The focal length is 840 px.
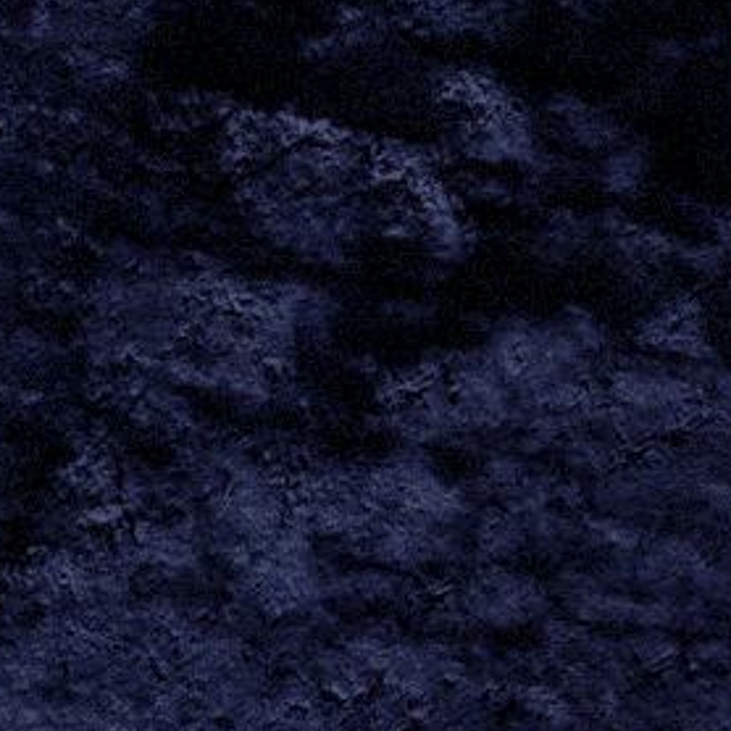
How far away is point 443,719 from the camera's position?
1217 mm

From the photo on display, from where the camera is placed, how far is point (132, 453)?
3.66ft

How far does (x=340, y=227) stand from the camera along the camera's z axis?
3.91ft

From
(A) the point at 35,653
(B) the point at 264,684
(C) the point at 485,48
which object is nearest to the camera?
(A) the point at 35,653

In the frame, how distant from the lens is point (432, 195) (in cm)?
122

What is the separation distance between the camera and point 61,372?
1095 millimetres

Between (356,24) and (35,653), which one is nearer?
(35,653)

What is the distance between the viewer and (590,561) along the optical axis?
127 centimetres

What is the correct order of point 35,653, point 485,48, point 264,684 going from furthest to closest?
point 485,48, point 264,684, point 35,653

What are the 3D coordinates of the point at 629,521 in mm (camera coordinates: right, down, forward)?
(364, 228, 1287)

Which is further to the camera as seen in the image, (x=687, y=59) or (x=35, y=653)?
(x=687, y=59)

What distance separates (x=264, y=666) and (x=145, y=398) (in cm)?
41

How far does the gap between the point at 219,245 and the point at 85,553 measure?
0.46m

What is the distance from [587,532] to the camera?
1.27m

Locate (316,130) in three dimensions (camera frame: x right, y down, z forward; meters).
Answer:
(-0.08, -0.32, 1.19)

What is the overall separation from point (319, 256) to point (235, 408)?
24cm

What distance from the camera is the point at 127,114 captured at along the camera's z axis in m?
1.12

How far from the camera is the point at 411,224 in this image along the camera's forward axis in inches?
47.9

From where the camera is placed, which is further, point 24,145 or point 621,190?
point 621,190

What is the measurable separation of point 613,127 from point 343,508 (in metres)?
0.66

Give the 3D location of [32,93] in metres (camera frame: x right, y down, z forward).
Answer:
(-0.45, -0.37, 1.09)

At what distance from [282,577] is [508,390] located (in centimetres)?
41

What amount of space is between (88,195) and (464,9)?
0.58 m
